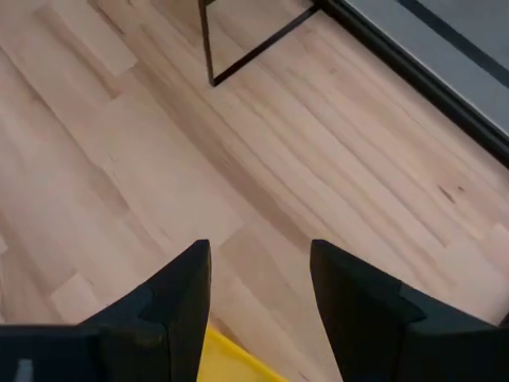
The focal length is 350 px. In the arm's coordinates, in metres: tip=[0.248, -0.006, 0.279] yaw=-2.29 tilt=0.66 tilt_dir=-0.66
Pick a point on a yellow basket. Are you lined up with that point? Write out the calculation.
Yellow basket: at (229, 365)
Spot straight below the gripper: (253, 286)
Offset right in the image ≈ -0.025 m
Offset up in the image ≈ -0.082 m
Image right, in the arm's axes = (cos(yaw), sin(yaw)) = (cos(-2.29), sin(-2.29)) = (-0.659, -0.752)
Image up, in the arm's axes = (-sin(yaw), cos(yaw)) = (0.752, -0.659)
Move = offset right × image right + offset up × image up = -0.025 × (-0.659, -0.752) + (-0.082) × (0.752, -0.659) = (-0.045, 0.073) m
New position = tip + move = (0.248, -0.006) + (-0.045, 0.073) = (0.203, 0.067) m
Length of the move = √((-0.045)² + 0.073²) = 0.086 m
Lined up (within 0.02 m)? 0.086 ≥ 0.02, so no
